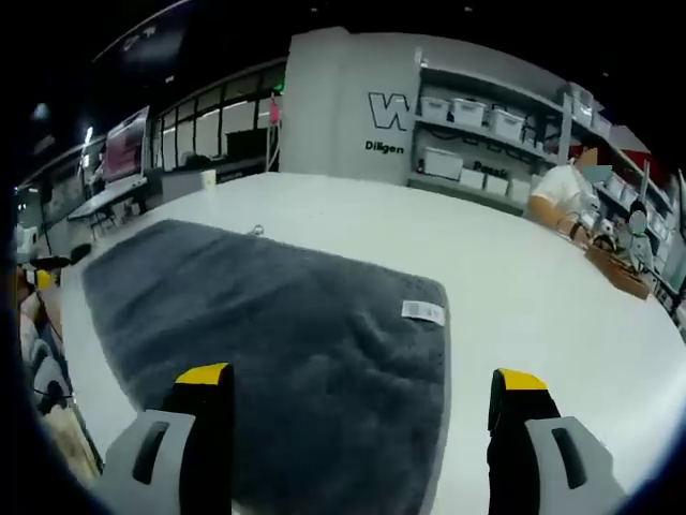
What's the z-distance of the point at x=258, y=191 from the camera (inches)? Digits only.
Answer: 29.4
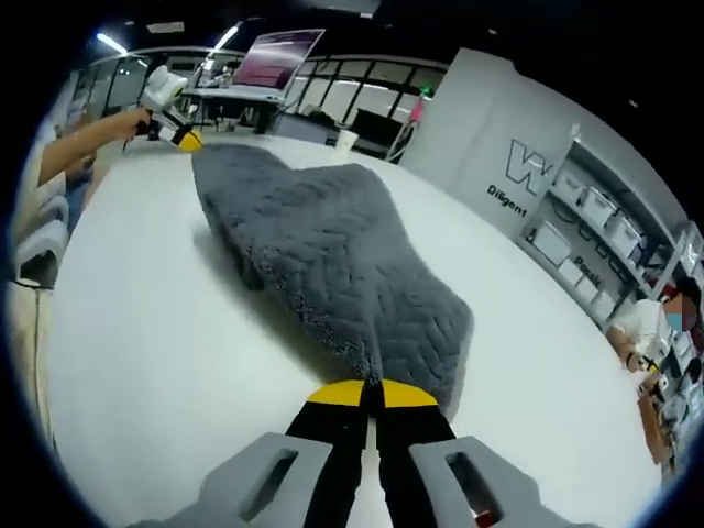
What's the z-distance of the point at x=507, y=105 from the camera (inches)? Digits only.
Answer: 68.8
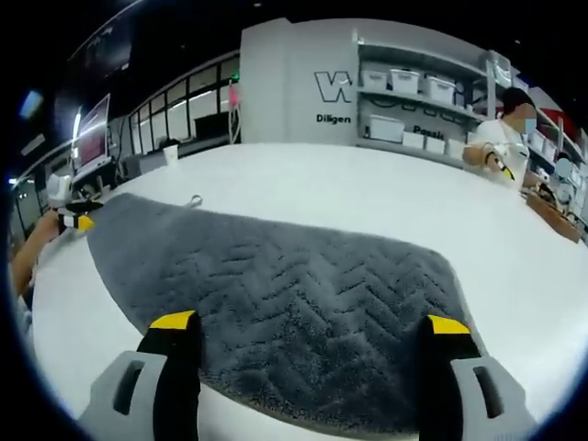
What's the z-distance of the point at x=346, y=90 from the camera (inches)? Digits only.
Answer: 79.0
